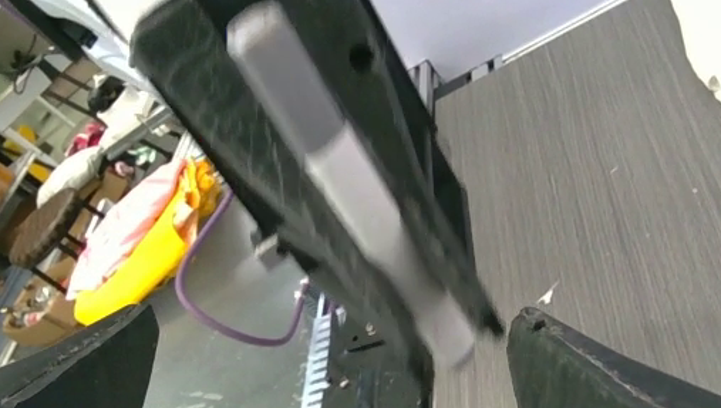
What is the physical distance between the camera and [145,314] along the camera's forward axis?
140 mm

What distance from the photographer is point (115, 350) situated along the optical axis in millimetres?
119

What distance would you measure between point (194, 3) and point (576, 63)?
1.726 feet

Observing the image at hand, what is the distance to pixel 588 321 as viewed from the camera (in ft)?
1.413

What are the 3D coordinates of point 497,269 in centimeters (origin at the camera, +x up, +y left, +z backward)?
(-5.5, -11.3, -51.4)

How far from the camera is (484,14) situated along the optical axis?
0.757 metres

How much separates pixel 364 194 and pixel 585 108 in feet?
1.575

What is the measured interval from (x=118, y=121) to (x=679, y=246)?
1.311m

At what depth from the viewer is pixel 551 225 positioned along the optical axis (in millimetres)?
507

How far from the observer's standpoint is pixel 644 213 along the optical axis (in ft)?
1.505

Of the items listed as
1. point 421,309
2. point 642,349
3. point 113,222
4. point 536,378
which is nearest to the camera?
point 536,378

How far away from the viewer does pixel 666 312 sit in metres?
0.400

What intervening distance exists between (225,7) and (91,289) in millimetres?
799

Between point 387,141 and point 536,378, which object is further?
point 387,141

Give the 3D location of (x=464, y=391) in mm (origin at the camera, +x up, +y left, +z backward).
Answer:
(-141, -78, -456)

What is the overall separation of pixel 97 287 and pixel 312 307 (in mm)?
403

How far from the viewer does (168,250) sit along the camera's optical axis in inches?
32.10

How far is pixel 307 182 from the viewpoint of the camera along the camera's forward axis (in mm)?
162

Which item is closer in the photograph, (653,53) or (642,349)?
(642,349)

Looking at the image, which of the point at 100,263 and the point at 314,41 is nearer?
the point at 314,41

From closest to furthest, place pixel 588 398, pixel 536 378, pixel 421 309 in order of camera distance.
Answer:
pixel 588 398 < pixel 536 378 < pixel 421 309

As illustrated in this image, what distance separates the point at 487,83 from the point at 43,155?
4.539 meters

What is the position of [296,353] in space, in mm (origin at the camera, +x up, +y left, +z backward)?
(-148, 63, -600)
